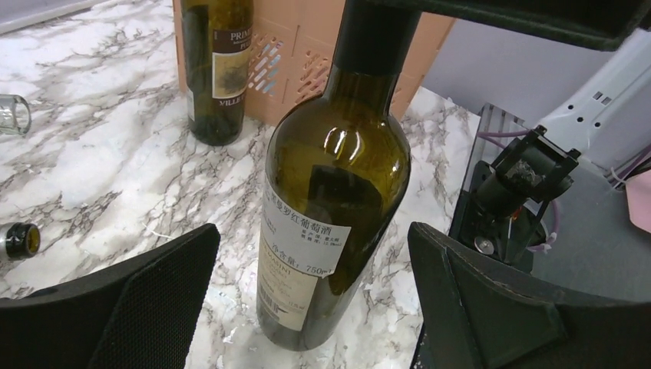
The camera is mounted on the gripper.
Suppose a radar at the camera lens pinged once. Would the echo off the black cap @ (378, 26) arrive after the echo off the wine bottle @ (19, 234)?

no

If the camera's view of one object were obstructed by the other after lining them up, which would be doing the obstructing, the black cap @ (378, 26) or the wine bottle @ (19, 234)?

the black cap

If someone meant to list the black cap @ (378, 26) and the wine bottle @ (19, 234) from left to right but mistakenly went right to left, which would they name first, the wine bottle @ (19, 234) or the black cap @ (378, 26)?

the black cap

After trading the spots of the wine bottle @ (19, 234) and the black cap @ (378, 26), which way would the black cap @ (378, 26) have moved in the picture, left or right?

left

